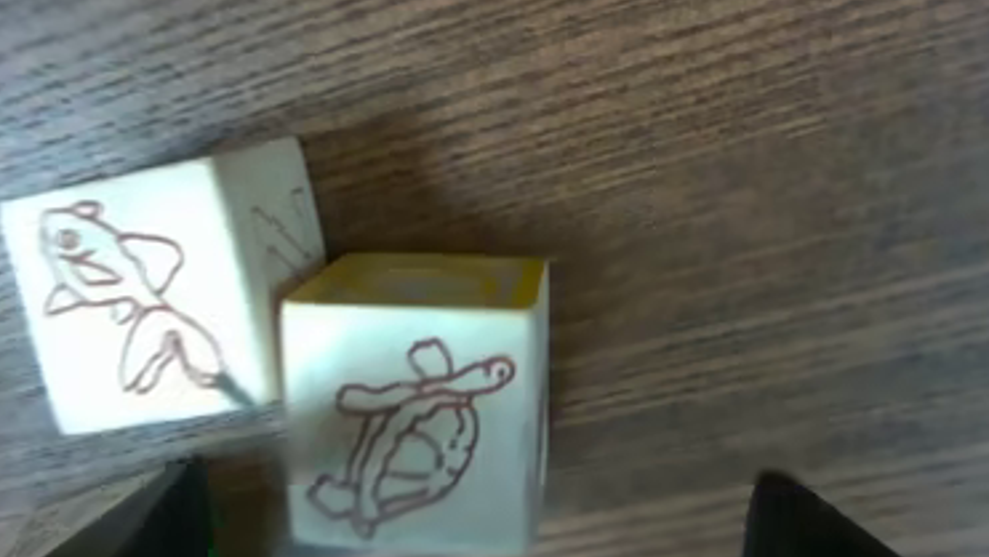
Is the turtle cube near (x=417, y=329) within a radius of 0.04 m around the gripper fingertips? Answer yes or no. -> yes
